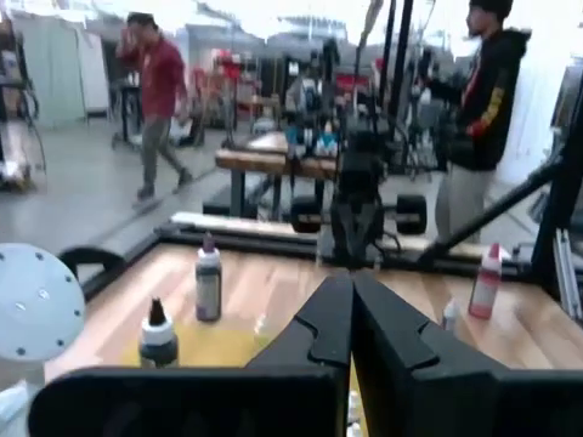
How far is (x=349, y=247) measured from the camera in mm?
509

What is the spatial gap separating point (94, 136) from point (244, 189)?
15.044 ft

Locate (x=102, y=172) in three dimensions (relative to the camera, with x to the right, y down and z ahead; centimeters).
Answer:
(-189.2, -45.7, 409.5)

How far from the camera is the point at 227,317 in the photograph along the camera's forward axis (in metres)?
0.552

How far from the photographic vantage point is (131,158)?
15.383 ft

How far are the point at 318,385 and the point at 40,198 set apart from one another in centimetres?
386.0

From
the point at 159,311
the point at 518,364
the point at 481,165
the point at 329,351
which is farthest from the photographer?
the point at 481,165

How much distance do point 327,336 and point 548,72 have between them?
145.91 inches

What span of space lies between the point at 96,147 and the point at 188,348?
5.206 m

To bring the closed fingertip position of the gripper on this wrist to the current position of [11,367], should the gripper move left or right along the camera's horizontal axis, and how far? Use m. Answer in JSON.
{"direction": "left", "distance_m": 0.214}

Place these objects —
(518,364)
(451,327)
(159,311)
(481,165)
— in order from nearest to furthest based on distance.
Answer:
1. (159,311)
2. (518,364)
3. (451,327)
4. (481,165)

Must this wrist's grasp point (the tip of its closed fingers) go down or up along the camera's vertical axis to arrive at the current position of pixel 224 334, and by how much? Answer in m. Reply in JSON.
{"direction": "down", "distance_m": 0.130}

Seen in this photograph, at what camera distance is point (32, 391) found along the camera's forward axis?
0.395 m

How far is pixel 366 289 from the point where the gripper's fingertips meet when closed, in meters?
0.021

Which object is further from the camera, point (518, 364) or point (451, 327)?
point (451, 327)

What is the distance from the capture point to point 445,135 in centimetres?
168.1

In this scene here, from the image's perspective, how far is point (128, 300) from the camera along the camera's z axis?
58.3 cm

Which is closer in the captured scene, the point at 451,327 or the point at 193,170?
the point at 451,327

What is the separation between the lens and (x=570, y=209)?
670mm

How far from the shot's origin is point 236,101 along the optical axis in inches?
174.70

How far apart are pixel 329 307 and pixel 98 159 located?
16.533 feet

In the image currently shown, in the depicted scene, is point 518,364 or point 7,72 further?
point 7,72

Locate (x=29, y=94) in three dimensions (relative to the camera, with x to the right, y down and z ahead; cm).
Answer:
(-267.1, -127.4, 421.2)

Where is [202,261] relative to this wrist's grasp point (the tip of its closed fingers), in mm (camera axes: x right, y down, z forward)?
(-132, 35, 408)

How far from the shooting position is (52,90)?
4512 mm

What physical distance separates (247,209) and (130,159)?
10.461 feet

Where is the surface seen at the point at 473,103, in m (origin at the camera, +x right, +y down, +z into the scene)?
(0.772, -0.488, 1.618)
